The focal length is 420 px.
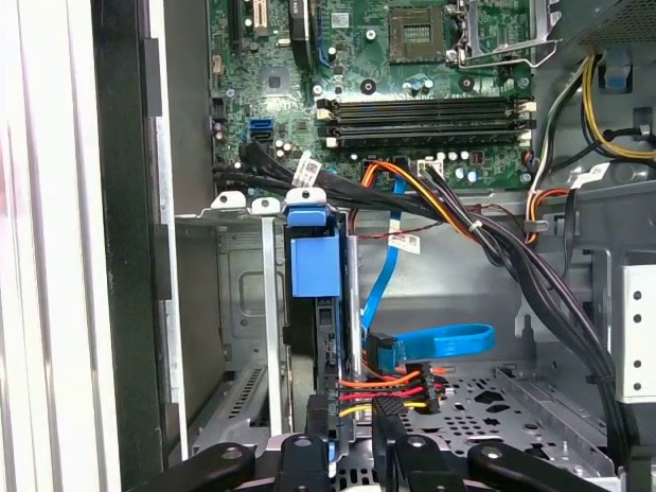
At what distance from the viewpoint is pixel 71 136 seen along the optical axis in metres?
0.344

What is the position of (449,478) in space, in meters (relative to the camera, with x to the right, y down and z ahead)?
(0.028, 0.053, 0.094)

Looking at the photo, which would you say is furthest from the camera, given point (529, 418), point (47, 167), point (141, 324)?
point (47, 167)

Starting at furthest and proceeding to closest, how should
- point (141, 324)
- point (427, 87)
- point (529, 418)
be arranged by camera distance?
point (427, 87), point (529, 418), point (141, 324)

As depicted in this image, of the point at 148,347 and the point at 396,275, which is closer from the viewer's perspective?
the point at 148,347

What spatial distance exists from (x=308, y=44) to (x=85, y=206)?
22.6cm

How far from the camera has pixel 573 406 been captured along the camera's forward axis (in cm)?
27.3

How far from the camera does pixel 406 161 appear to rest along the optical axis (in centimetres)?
30.0

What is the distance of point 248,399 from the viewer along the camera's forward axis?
0.264 m

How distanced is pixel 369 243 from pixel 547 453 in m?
0.187

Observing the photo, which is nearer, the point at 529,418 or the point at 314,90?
the point at 529,418

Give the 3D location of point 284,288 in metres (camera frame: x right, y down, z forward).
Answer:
(-0.020, 0.020, 0.193)

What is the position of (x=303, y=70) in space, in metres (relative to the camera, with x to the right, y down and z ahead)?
(-0.019, -0.134, 0.322)

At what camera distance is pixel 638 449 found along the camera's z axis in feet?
0.590

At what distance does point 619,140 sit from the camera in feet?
1.090

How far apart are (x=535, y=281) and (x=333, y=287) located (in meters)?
0.123

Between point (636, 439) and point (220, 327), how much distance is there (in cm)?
27.1

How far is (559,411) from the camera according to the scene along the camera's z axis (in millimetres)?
264

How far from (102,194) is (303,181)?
0.393ft

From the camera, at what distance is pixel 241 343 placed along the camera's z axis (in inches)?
13.42

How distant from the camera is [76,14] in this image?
34.2 cm

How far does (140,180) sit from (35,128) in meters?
0.253

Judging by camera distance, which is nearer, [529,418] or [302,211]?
[302,211]
